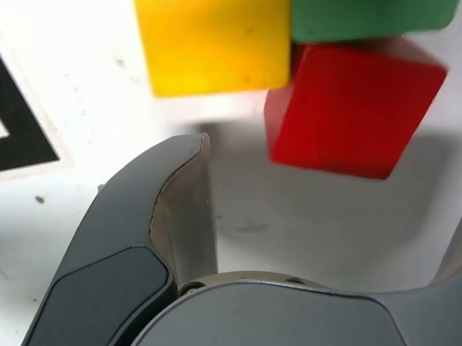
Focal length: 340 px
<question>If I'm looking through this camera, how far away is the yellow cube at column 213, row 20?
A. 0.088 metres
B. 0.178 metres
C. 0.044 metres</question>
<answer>A. 0.088 metres</answer>
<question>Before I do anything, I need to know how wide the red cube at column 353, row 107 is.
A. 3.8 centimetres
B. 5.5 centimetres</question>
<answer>A. 3.8 centimetres</answer>
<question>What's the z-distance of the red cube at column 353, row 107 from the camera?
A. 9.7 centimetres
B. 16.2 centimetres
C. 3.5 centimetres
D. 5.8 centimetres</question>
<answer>A. 9.7 centimetres</answer>
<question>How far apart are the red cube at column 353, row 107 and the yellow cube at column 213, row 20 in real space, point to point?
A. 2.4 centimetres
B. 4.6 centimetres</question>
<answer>B. 4.6 centimetres</answer>
